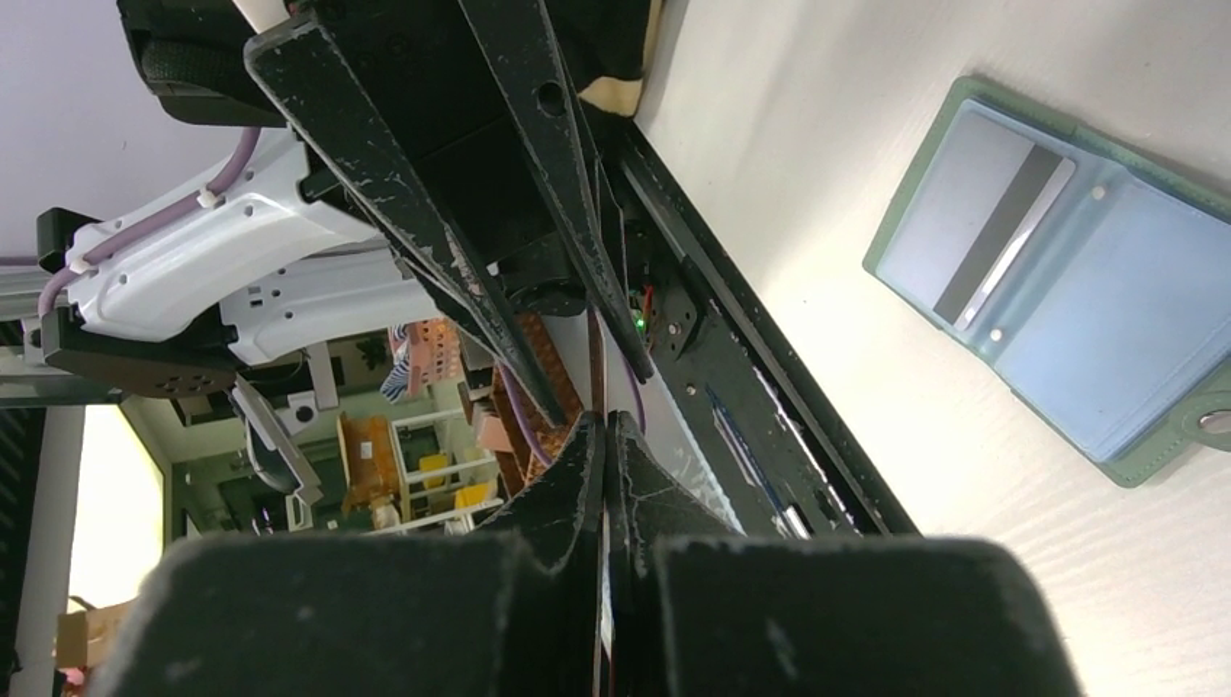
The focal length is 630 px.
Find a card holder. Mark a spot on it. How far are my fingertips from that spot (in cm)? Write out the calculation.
Where the fingertips would meet: at (605, 421), depth ≈ 15.0 cm
Card holder: at (1053, 247), depth ≈ 25.4 cm
Ahead = object depth - fingertip depth = 25.4 - 15.0 = 10.4 cm
Right of the fingertips ≈ 18.2 cm
Down from the fingertips ≈ -5.9 cm
Distance = √(ahead² + right² + down²) = √(10.4² + 18.2² + (-5.9)²) = 21.8 cm
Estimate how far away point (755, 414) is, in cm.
46.8
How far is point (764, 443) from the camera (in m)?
0.46
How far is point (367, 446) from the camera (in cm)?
472.6
